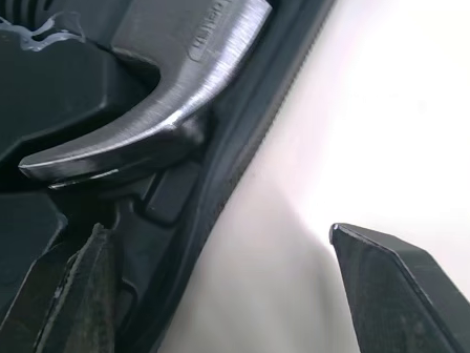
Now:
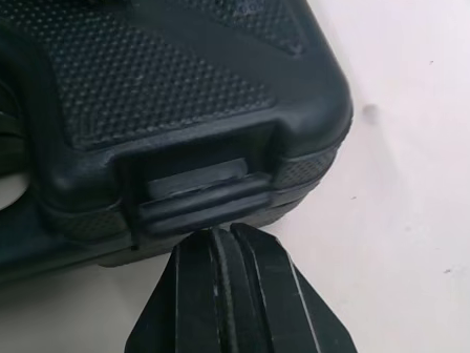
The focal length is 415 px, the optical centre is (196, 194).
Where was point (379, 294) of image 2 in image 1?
out of view
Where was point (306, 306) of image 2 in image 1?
on the gripper
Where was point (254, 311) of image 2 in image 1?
on the gripper
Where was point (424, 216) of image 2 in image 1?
out of view
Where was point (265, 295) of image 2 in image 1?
on the gripper
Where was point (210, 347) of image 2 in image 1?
on the gripper
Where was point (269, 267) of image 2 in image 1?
on the gripper
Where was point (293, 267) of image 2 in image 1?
on the gripper
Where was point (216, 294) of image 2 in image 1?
on the gripper
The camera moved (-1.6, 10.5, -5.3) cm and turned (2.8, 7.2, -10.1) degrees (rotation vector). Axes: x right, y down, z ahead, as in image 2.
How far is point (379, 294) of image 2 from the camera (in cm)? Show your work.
Match in image 1: out of view, so can't triangulate
Depth ≈ 13.0 cm
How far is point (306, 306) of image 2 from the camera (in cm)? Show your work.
Match in image 1: it moves with the camera, so can't triangulate
Depth ≈ 6.6 cm
